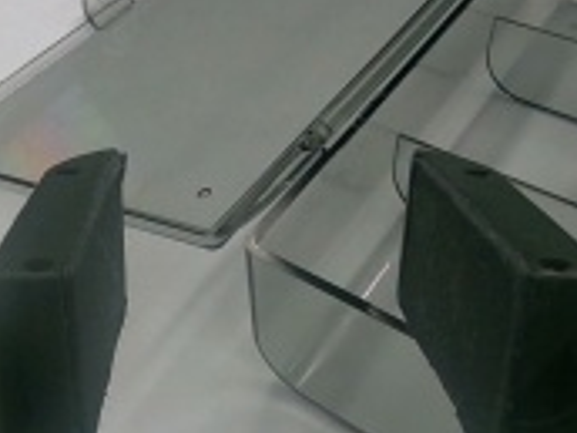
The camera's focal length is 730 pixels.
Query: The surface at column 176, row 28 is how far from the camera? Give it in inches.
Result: The depth is 10.1 in.
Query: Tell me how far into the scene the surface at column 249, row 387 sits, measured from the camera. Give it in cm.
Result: It's roughly 16.3 cm from the lens.
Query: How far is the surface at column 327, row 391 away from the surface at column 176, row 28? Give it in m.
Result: Around 0.155 m.
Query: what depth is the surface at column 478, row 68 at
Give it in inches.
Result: Close to 8.7 in.
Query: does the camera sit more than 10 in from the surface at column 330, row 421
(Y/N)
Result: N
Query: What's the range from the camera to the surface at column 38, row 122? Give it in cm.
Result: About 22.3 cm from the camera.
